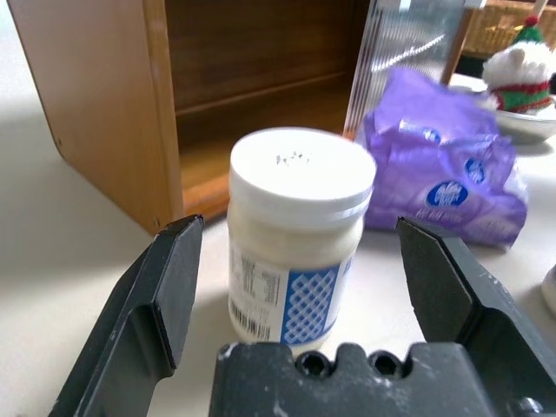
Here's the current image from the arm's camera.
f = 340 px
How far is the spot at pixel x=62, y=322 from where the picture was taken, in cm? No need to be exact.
about 17 centimeters
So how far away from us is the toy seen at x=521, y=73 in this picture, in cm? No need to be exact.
about 40 centimeters
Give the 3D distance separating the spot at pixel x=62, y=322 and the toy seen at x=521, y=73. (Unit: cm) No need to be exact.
about 51 centimeters
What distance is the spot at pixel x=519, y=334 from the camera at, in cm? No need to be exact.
about 6 centimeters
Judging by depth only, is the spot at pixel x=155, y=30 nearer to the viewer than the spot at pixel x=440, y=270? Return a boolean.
false
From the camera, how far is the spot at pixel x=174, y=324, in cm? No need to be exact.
about 8 centimeters
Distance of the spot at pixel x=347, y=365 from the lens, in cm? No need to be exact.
about 6 centimeters
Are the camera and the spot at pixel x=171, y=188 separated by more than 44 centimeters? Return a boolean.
false
